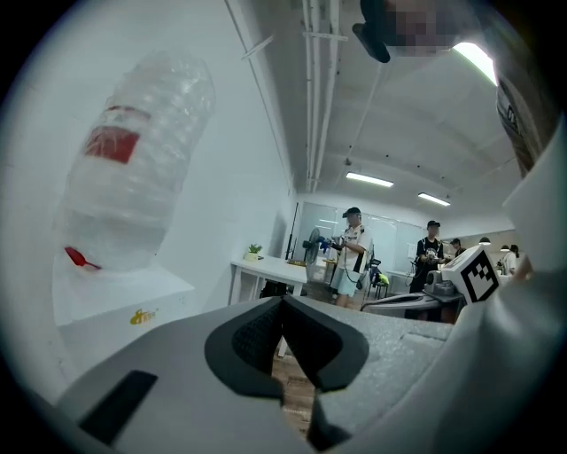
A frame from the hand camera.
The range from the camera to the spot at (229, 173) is 81 centimeters.
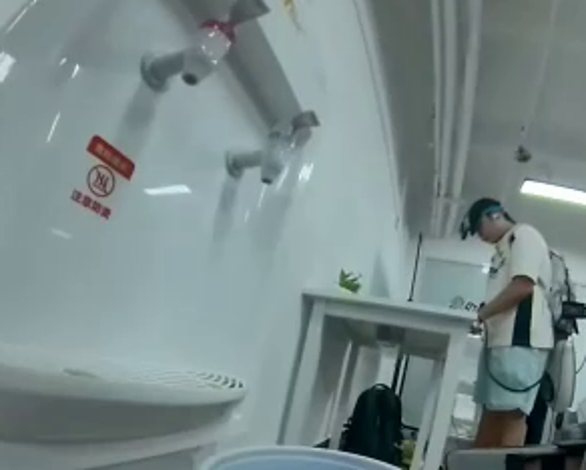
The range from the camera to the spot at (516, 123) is 331 centimeters.
